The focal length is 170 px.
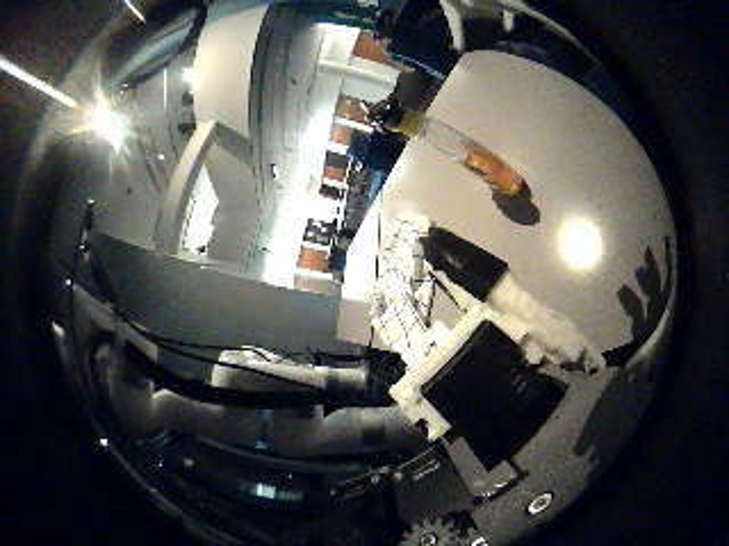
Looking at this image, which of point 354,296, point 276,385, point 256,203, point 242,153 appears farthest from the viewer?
point 256,203

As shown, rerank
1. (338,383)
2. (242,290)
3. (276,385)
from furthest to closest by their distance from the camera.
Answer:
1. (242,290)
2. (338,383)
3. (276,385)

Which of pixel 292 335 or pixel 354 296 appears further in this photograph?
pixel 292 335

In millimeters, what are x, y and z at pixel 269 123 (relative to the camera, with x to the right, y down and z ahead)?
(-2002, -3110, 2703)

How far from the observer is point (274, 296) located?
87.65 inches

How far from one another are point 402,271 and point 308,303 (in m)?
2.109

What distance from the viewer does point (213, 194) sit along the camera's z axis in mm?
3162

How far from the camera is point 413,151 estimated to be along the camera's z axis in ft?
2.016

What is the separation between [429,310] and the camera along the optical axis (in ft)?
1.156

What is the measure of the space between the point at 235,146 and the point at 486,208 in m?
4.353

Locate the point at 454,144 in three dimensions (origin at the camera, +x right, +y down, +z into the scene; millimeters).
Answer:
(105, -145, 159)

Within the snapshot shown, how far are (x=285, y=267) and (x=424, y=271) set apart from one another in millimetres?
5257

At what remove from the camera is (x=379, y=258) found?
29.53 inches

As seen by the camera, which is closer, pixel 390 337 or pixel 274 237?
pixel 390 337

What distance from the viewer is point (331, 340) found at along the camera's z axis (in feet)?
7.839

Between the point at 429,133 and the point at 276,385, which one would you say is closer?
the point at 429,133

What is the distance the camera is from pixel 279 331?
86.93 inches

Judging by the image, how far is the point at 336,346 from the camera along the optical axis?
2.397m

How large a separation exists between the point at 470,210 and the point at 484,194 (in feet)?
0.134

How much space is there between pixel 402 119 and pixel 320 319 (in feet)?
8.113

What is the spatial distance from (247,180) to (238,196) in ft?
1.781

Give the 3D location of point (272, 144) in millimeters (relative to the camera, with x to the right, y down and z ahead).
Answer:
(-2094, -2864, 3143)

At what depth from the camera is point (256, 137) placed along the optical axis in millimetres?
2571
